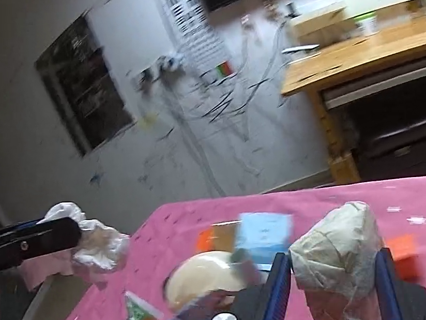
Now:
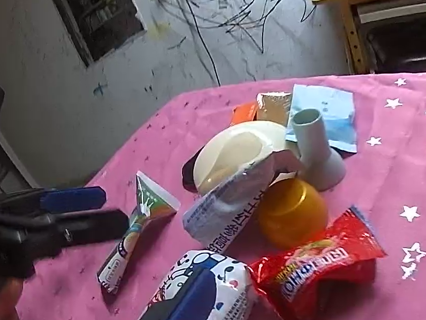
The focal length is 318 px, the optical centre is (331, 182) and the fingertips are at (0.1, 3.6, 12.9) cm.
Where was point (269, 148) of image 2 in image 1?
[216, 280]
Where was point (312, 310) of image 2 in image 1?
out of view
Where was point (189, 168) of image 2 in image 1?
[165, 289]
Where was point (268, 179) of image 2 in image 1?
[211, 309]
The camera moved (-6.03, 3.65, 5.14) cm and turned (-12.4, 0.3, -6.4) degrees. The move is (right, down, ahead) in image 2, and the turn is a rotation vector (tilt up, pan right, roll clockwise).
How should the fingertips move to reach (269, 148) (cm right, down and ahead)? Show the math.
Match in image 1: (216, 280)
Lens distortion: too large to triangulate
Depth by eye ≈ 19.8 cm
Right of the camera = (x − centre x) × depth / focal length = (269 − 331) × 19.8 / 318 = -3.9 cm
Down from the camera = (y − centre y) × depth / focal length = (148 − 182) × 19.8 / 318 = -2.1 cm
Offset = (right, down, depth) − fingertips = (-3.9, -2.1, 19.8) − (0.1, 3.6, 12.9) = (-4.0, -5.7, 6.9) cm
Between the fingers? no
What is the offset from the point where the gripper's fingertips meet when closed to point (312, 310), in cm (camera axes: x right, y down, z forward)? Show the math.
Match in image 1: out of view, so can't triangulate
Depth by eye ≈ 13.6 cm
Right of the camera ≈ -0.8 cm
Down from the camera ≈ 5.8 cm
Offset = (right, down, depth) − fingertips = (-0.8, 5.8, 13.6) − (0.1, 3.6, 12.9) = (-0.9, 2.2, 0.7) cm
Between the fingers? no
